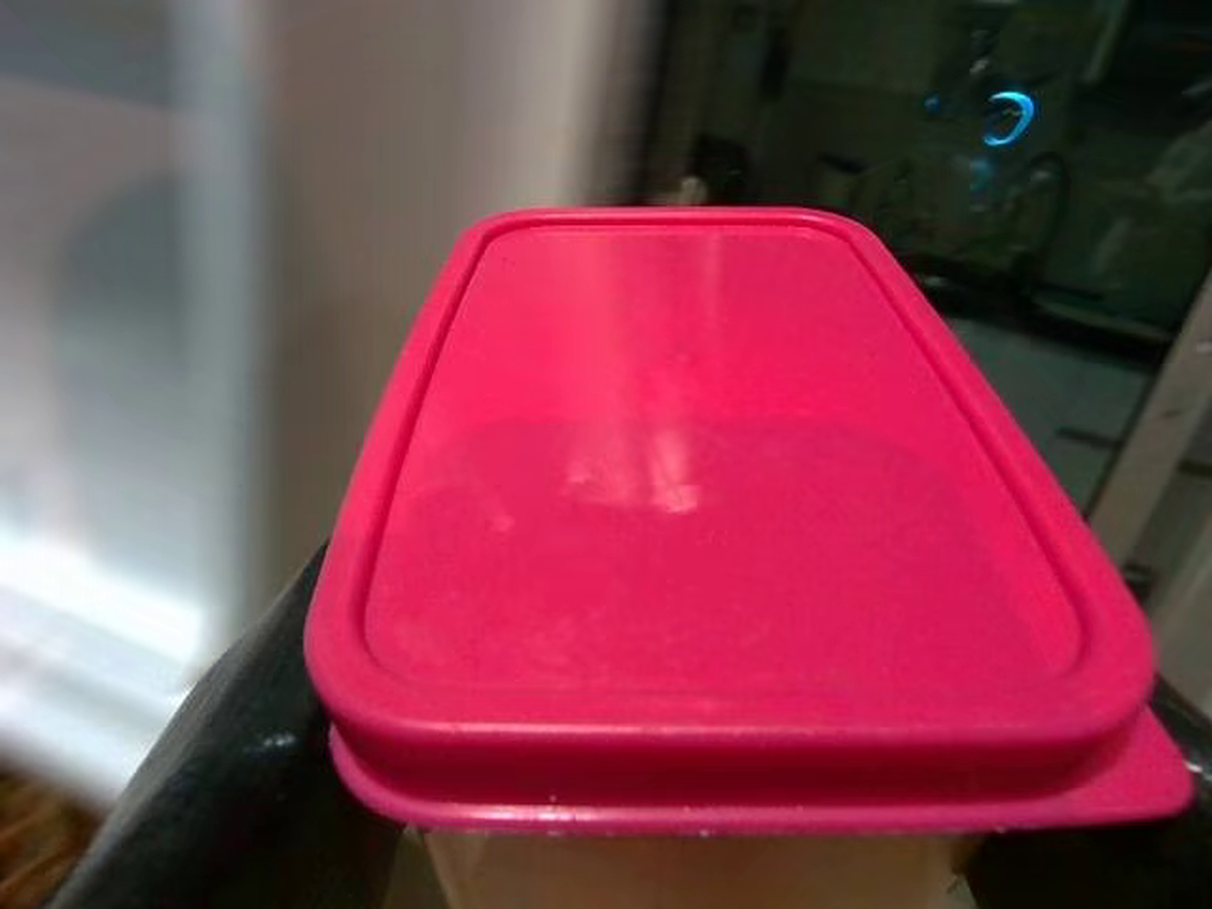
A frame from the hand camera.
**Does the width of the box @ x=731, y=512 exceed 3 centimetres? Return a boolean.**
True

**Say the depth of the box @ x=731, y=512. Use cm.**
6.3 centimetres from the camera.

